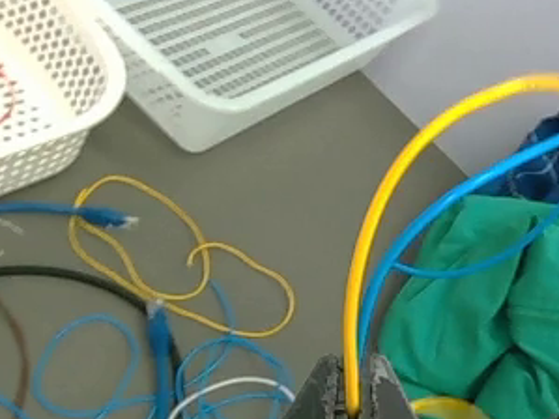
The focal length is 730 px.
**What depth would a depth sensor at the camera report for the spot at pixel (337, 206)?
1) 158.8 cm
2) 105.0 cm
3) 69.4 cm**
3

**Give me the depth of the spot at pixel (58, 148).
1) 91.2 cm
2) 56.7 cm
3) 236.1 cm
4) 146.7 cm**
2

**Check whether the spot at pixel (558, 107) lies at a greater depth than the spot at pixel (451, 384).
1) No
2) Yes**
2

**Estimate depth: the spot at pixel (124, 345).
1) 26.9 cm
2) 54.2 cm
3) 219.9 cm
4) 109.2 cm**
2

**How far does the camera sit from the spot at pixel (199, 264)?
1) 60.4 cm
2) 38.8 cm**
1

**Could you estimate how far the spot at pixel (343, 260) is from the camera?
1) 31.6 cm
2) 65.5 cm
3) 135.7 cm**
2

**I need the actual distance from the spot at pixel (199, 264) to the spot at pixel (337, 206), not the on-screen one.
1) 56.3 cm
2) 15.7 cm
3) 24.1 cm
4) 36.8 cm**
2

